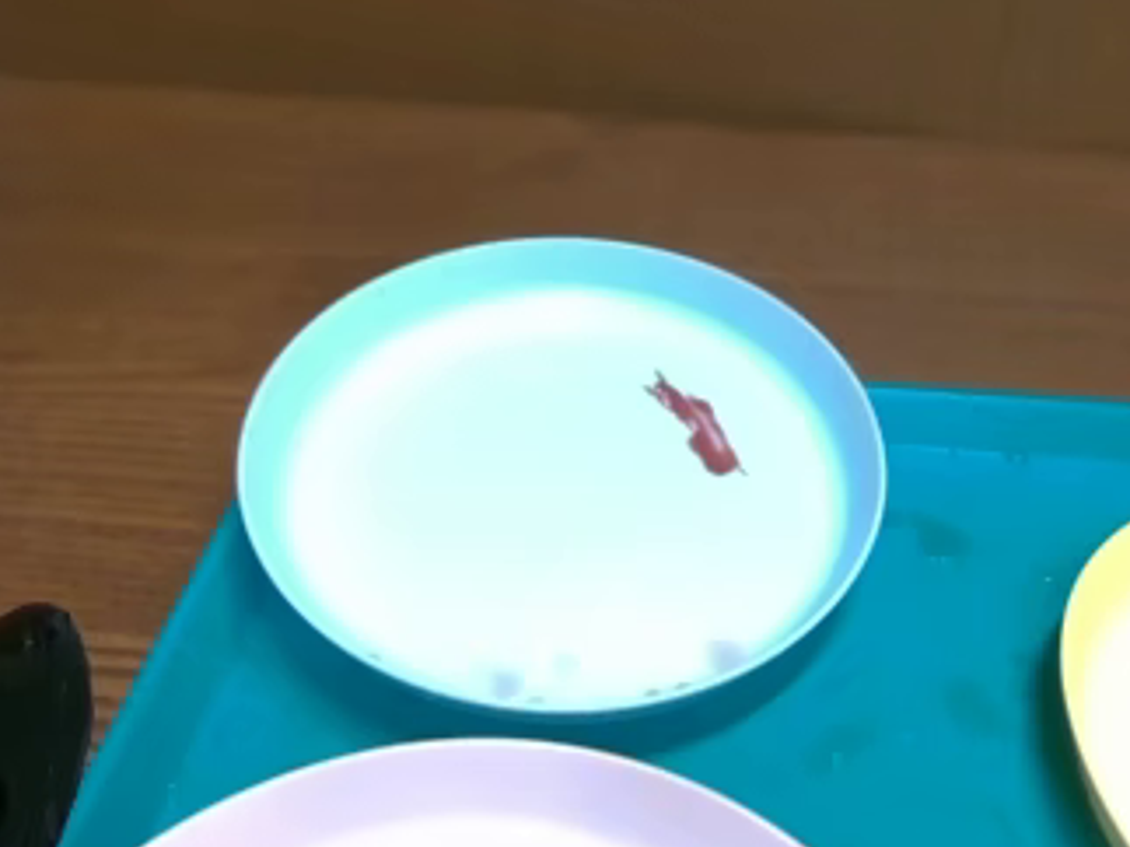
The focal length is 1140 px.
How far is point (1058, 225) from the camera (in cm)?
53.0
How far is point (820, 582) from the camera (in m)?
0.31
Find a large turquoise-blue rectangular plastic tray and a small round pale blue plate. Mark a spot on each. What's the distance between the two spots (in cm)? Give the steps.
Large turquoise-blue rectangular plastic tray: pixel (953, 579), depth ≈ 32.7 cm
Small round pale blue plate: pixel (561, 474), depth ≈ 34.7 cm
Difference across the image ≈ 11.7 cm
Depth difference = 34.7 - 32.7 = 2.0 cm
Straight-line distance = sqrt(difference across the image^2 + depth difference^2) = sqrt(11.7^2 + 2.0^2) = 11.9 cm
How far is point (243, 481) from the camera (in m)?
0.31
